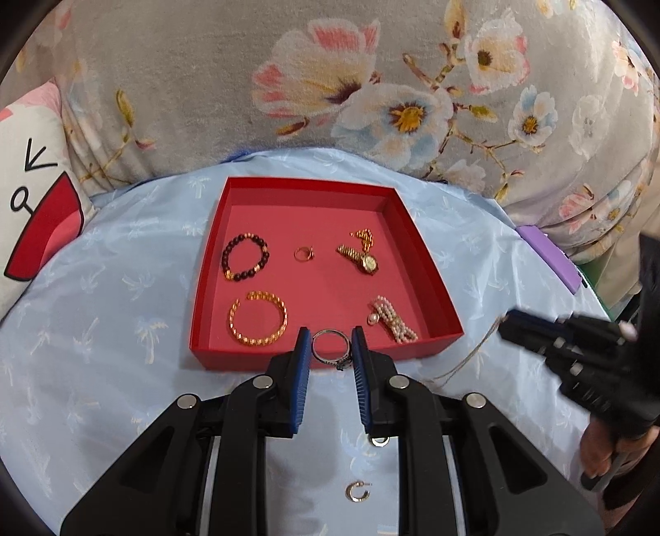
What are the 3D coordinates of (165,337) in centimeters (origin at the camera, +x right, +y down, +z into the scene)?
(-16.1, 6.9, 20.3)

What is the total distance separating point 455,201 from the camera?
1.466 ft

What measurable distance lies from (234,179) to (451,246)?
1.146 ft

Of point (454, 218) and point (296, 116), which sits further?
point (454, 218)

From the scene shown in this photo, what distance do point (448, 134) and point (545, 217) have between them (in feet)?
1.549

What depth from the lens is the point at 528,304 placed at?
0.342 meters

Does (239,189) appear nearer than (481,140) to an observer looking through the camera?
Yes

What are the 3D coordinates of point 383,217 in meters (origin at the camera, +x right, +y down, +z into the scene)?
(0.082, -0.078, 0.385)

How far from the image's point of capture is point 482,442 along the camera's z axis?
0.043 meters

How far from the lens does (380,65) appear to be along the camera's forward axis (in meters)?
0.288

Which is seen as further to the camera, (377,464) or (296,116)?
(296,116)

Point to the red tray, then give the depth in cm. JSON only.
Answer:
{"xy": [429, 272], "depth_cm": 27.5}

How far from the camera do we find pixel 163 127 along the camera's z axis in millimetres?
297

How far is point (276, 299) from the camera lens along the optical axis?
0.826 ft

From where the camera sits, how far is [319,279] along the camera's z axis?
11.26 inches

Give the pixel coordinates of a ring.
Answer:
(330, 349)

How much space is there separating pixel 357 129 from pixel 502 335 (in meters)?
0.381

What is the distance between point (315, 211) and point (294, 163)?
9.7cm

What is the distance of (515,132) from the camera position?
0.381 m
